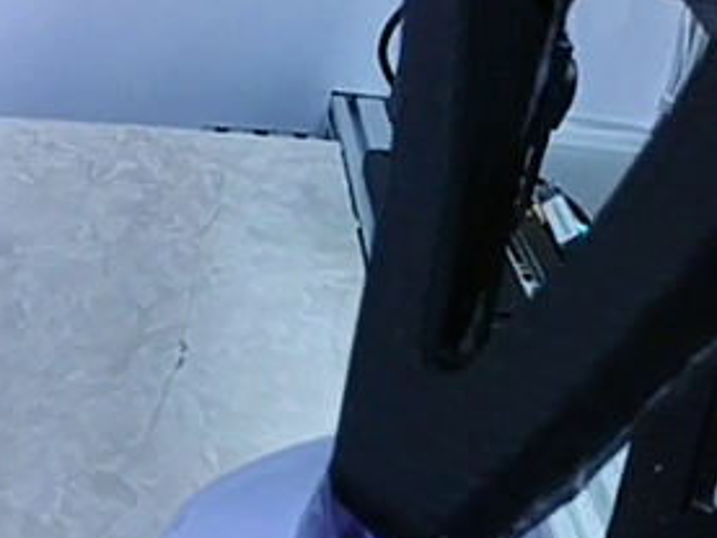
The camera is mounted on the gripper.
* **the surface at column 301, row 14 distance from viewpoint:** 67.4 centimetres
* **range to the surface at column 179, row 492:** 34.5 centimetres
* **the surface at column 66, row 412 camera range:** 37.3 centimetres
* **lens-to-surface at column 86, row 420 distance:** 37.1 centimetres
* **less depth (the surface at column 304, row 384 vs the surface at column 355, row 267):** the surface at column 304, row 384
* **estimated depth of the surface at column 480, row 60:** 7.4 centimetres
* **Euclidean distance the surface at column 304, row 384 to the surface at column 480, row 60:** 34.6 centimetres
